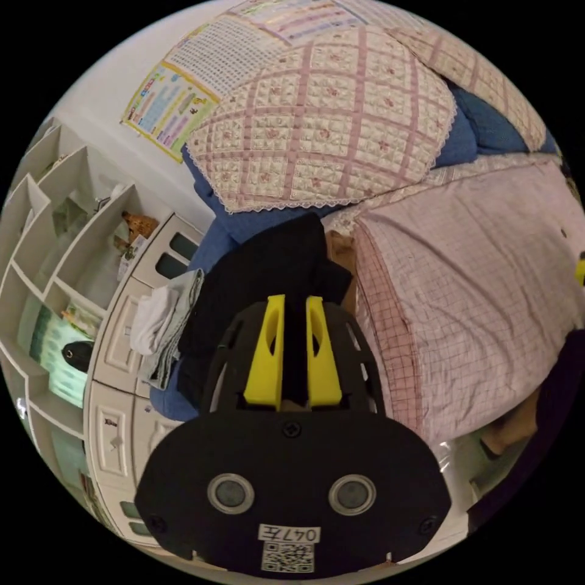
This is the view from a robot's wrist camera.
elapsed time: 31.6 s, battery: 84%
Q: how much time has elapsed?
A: 31.6 s have elapsed.
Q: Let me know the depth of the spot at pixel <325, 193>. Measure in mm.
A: ~593 mm
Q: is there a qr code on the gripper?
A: yes, there's a qr code label on the black gripper body.
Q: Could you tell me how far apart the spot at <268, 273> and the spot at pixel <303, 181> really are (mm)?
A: ~447 mm
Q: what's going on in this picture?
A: a black gripper with yellow fingers is held over a blue sofa with quilted covers and piles of folded fabric, next to a white shelf unit and a wall with posters.
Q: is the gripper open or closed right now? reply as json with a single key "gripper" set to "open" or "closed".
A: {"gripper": "open"}
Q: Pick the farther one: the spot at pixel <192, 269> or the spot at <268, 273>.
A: the spot at pixel <192, 269>
